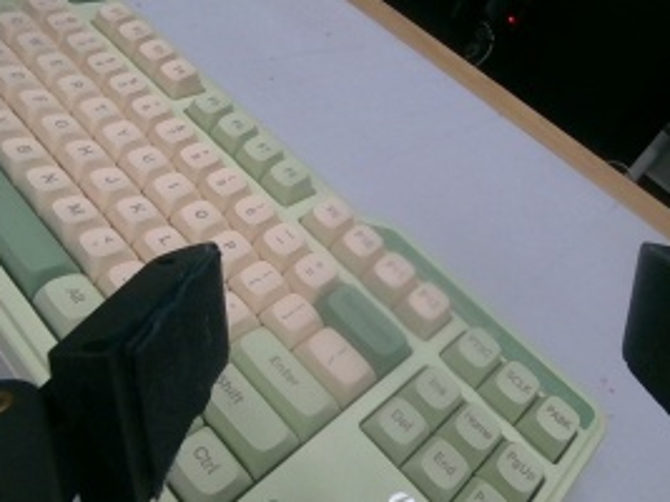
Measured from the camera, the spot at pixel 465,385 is 0.200 metres away.
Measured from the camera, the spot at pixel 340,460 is 0.173 metres away.
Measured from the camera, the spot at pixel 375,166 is 0.339 metres away.
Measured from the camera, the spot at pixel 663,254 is 0.087 metres away.
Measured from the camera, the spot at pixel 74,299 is 0.183 metres away.
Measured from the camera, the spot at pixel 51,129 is 0.233 metres away.
